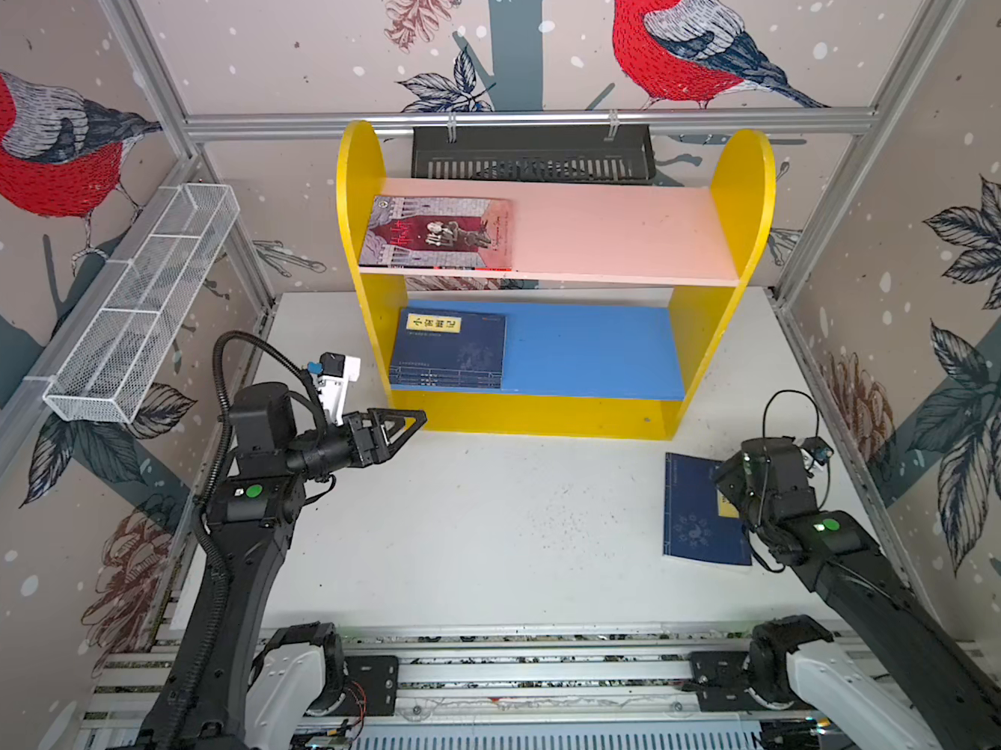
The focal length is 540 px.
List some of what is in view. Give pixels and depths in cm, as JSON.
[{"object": "red illustrated book", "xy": [404, 231], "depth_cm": 73.3}, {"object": "black mesh tray", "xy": [479, 154], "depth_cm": 97.4}, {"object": "white wire mesh basket", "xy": [117, 362], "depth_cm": 72.2}, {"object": "yellow pink blue shelf", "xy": [614, 295], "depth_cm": 121.4}]
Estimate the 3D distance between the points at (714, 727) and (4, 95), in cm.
118.2
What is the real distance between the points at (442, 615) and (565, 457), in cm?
32.7
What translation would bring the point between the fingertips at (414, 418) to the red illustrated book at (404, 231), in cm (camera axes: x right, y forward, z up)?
-1.3, -0.2, 25.2
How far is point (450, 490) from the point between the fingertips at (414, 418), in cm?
24.9
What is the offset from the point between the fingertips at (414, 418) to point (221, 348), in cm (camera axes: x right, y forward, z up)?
-18.6, -14.5, 9.7
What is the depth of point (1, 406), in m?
0.616
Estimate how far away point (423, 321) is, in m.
0.939
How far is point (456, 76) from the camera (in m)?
0.915
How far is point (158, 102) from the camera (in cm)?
88.9
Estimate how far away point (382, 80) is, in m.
0.910
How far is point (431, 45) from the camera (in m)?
0.876
